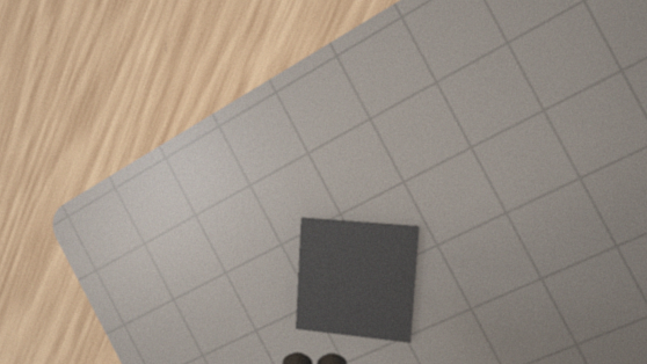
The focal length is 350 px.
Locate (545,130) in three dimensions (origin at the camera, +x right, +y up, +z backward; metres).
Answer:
(0.086, 0.020, -0.138)

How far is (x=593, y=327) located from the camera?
13.9cm

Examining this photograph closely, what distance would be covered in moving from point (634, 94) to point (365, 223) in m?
0.110

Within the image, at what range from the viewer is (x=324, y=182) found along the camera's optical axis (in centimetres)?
15.0

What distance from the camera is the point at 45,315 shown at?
17.4 cm

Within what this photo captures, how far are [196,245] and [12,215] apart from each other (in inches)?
3.97

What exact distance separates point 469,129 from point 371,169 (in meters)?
0.041

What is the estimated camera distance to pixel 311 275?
15.0cm

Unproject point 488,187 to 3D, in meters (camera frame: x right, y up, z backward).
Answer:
(0.066, -0.002, -0.142)

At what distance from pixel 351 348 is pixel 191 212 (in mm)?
93

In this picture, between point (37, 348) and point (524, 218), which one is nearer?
point (524, 218)

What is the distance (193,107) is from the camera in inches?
6.25

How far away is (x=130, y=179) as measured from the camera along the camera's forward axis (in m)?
0.162

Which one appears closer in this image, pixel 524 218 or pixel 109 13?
pixel 524 218

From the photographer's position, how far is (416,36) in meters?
0.143

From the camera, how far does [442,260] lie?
14.5cm
